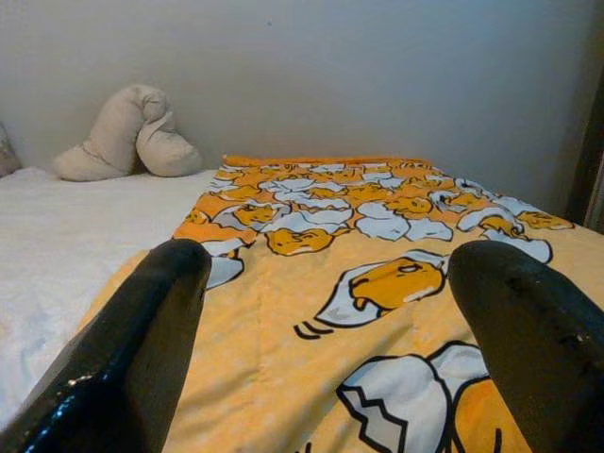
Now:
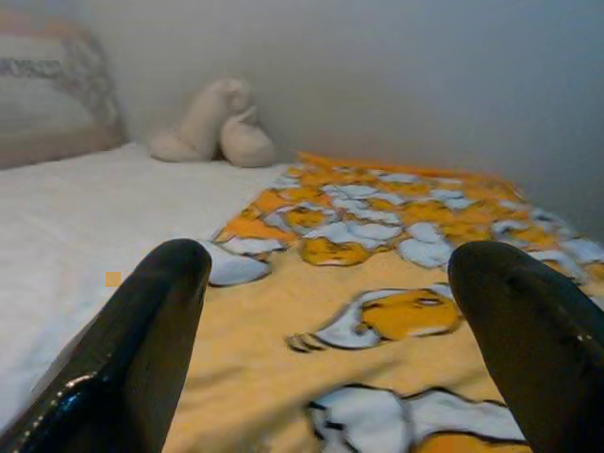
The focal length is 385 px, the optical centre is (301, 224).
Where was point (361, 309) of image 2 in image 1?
[350, 286]
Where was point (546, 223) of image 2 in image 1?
[471, 188]
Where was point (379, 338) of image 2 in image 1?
[380, 309]
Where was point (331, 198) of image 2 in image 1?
[274, 193]
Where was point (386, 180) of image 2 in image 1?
[318, 171]
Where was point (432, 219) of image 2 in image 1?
[376, 198]
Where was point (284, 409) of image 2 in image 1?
[317, 397]
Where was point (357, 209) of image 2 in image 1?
[303, 199]
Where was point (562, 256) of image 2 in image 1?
[499, 211]
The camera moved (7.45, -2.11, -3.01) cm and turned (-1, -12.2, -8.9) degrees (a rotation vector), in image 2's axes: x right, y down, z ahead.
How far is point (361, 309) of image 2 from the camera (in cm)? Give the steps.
In image 1: (350, 286)
Lens distortion: small
Corrected for the turn = (350, 286) rotated by (1, 12.2, 8.9) degrees = (426, 296)
Parallax in x = 426 - 361 = 65 px
Pixels from centre = 426 - 301 = 125 px
Depth = (focal length · move right - pixels from centre · move ahead) / parallax = (385 · 7.45 - 125 · (-3.01)) / 65 = (2868.25 - (-376.25)) / 65 = 3244.5 / 65 = 49.9 cm
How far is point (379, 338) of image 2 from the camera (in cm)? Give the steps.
In image 1: (380, 309)
Lens distortion: small
Corrected for the turn = (380, 309) rotated by (1, 12.2, 8.9) degrees = (455, 326)
Parallax in x = 455 - 379 = 76 px
Pixels from centre = 455 - 301 = 154 px
Depth = (focal length · move right - pixels from centre · move ahead) / parallax = (385 · 7.45 - 154 · (-3.01)) / 76 = (2868.25 - (-463.54)) / 76 = 3331.79 / 76 = 43.8 cm
